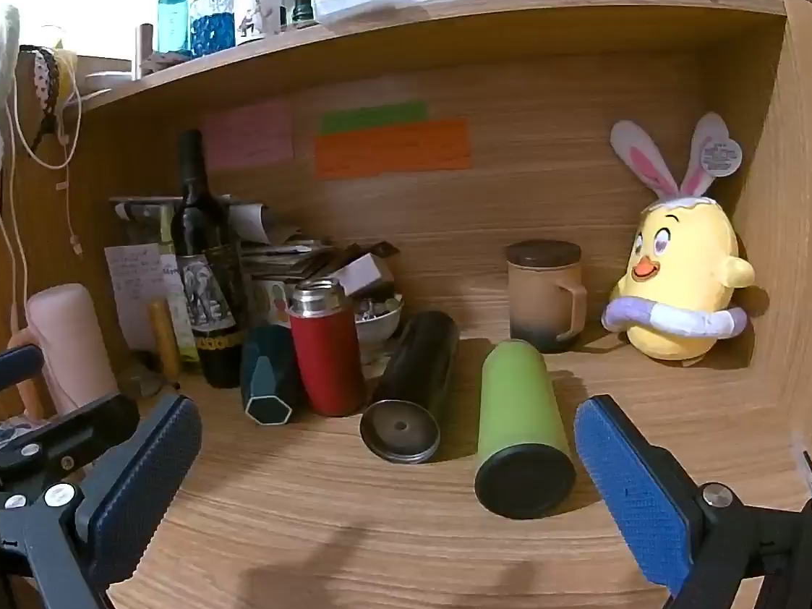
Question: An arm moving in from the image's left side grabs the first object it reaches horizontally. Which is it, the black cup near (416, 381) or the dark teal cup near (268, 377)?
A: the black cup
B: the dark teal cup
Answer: B

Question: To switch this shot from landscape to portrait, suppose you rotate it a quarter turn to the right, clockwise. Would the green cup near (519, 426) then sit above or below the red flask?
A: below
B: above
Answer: A

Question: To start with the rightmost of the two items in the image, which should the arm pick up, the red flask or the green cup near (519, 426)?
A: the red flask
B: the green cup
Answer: B

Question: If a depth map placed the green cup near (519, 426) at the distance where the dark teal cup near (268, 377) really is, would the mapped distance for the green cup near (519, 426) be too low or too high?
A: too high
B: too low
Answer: A

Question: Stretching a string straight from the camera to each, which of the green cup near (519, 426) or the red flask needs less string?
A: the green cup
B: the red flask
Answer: A

